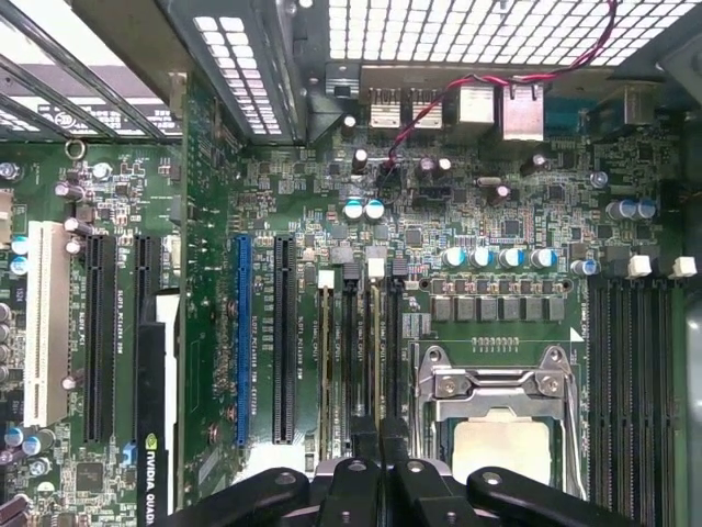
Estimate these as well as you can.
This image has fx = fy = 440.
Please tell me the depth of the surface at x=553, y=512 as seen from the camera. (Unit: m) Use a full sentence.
Measured from the camera, the surface at x=553, y=512 is 0.082 metres away.
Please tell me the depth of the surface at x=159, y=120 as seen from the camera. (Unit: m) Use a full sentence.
Measured from the camera, the surface at x=159, y=120 is 0.173 metres away.
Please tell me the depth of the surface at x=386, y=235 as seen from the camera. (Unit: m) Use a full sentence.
Measured from the camera, the surface at x=386, y=235 is 0.198 metres away.
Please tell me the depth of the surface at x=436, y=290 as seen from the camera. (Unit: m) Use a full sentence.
Measured from the camera, the surface at x=436, y=290 is 0.198 metres away.
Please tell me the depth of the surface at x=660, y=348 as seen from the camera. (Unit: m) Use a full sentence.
Measured from the camera, the surface at x=660, y=348 is 0.196 metres away.
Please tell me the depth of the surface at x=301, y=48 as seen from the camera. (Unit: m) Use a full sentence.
Measured from the camera, the surface at x=301, y=48 is 0.152 metres away.
